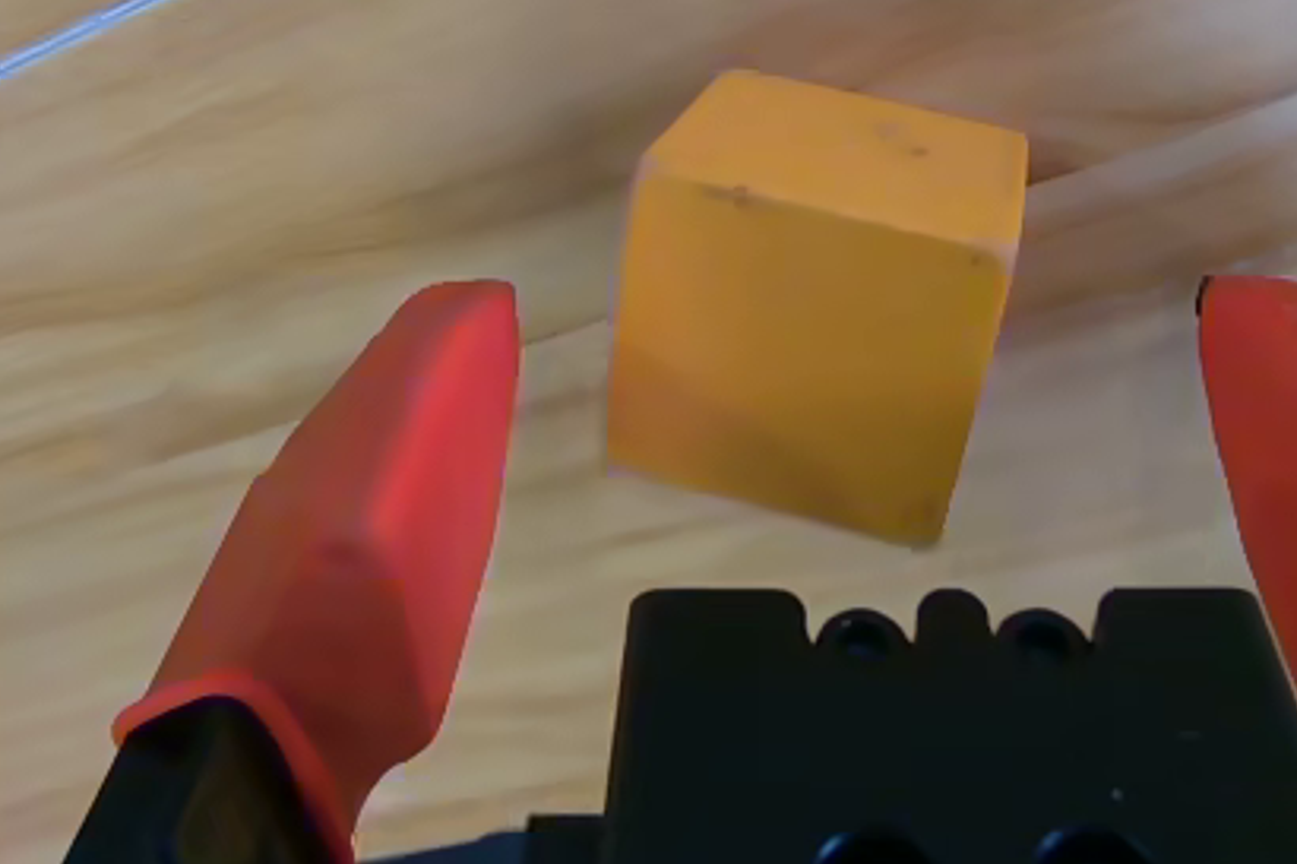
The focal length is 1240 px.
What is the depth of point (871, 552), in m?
0.188
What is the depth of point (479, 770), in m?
0.221
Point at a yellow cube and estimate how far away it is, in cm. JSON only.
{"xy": [820, 238], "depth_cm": 12.2}
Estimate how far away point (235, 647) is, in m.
0.089
